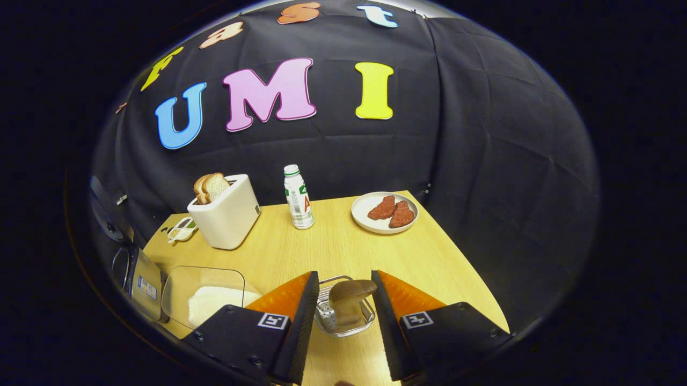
Ranking the spot at (x=300, y=255) and the spot at (x=363, y=78) by depth, the farther comes out as the spot at (x=363, y=78).
Between the spot at (x=400, y=95) and the table @ (x=333, y=246), the greater distance from the camera belongs to the spot at (x=400, y=95).
The real-world distance between the table @ (x=333, y=246) and the spot at (x=461, y=193) is approximately 67.8 cm.
The spot at (x=461, y=193) has a depth from the camera of 69.9 cm.
The distance from the camera to the spot at (x=220, y=186) is 39.4 cm.
The distance from the camera to the spot at (x=348, y=98) is 56.2 cm.
